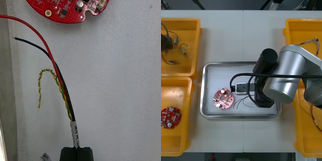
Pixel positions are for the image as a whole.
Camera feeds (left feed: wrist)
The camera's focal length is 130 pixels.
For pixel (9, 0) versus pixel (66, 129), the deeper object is pixel (66, 129).
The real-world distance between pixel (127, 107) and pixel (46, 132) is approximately eleven centimetres.
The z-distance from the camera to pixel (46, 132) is sixteen centimetres.
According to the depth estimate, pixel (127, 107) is sixteen centimetres from the camera.
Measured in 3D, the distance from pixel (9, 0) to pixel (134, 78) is sixteen centimetres.
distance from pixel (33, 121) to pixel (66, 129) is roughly four centimetres
